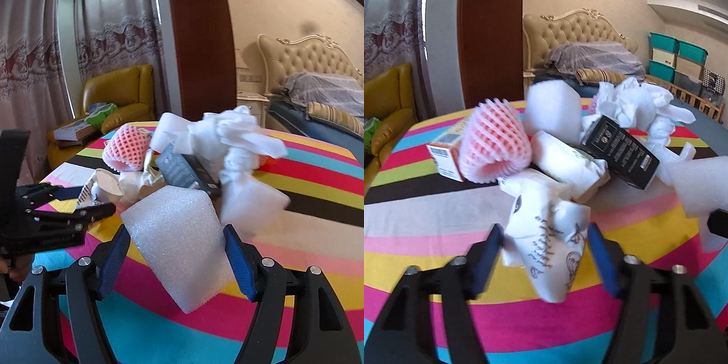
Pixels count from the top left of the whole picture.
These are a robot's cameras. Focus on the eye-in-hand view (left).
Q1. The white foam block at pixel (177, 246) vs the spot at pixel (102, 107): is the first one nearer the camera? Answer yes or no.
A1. Yes

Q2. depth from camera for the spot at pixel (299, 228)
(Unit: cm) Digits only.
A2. 18.0

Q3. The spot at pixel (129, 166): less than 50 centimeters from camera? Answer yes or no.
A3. Yes

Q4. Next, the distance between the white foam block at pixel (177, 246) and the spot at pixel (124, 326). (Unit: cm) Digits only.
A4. 10.5

